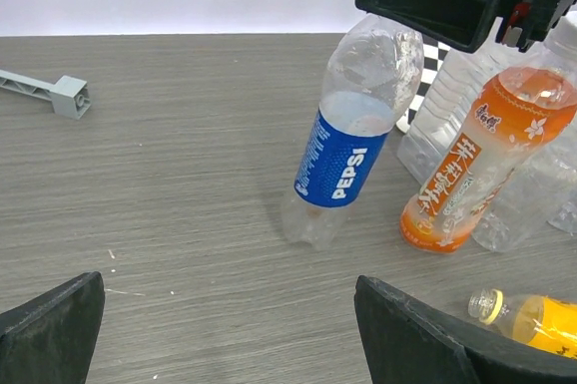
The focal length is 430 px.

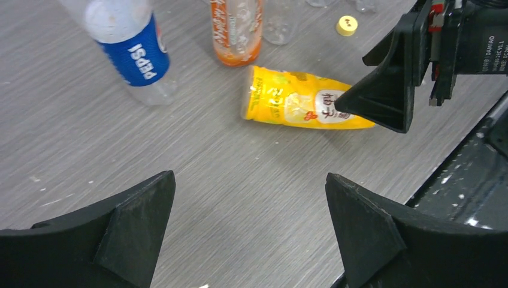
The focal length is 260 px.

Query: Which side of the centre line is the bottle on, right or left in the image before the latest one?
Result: right
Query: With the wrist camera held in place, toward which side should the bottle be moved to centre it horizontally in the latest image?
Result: right
